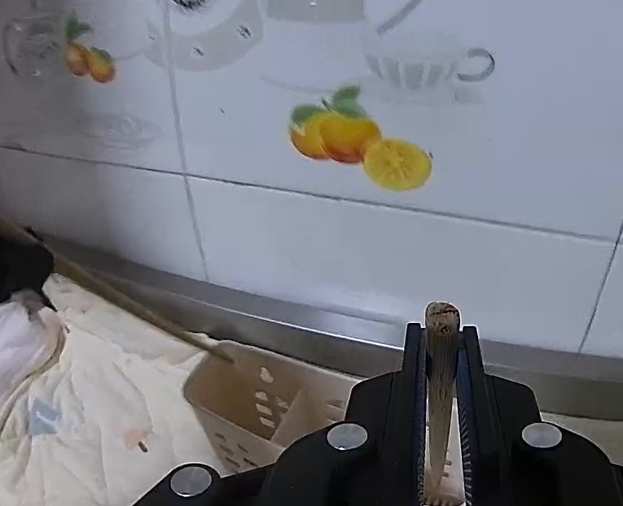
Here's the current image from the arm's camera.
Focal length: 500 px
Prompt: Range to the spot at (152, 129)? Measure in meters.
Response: around 0.391m

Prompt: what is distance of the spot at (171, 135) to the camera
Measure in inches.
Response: around 15.2in

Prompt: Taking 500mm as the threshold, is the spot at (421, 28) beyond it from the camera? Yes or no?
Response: no

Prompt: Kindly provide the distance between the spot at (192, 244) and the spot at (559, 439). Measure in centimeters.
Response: around 41.0cm

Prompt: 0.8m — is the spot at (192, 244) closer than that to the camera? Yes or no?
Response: yes

